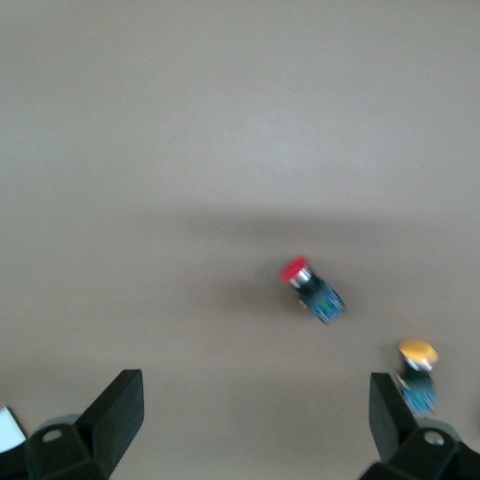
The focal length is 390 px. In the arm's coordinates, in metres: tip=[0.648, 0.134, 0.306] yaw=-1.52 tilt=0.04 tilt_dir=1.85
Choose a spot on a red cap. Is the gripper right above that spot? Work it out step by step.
Red cap: at (288, 274)
Spot straight below the gripper: (283, 259)
Error right in the picture ≈ 0.007 m
Error up in the picture ≈ -0.014 m
Picture right, in the arm's axes = (cos(yaw), sin(yaw)) = (cos(-1.52), sin(-1.52)) = (0.051, -0.999)
Picture up, in the arm's axes = (-sin(yaw), cos(yaw)) = (0.999, 0.051)
Move = error right × picture right + error up × picture up = 0.007 × (0.051, -0.999) + (-0.014) × (0.999, 0.051) = (-0.014, -0.008) m
Goal = tip + move = (0.648, 0.134) + (-0.014, -0.008) = (0.634, 0.126) m
Length of the move = √((-0.014)² + (-0.008)²) = 0.016 m
Lined up (within 0.02 m)? 0.016 < 0.02, so yes
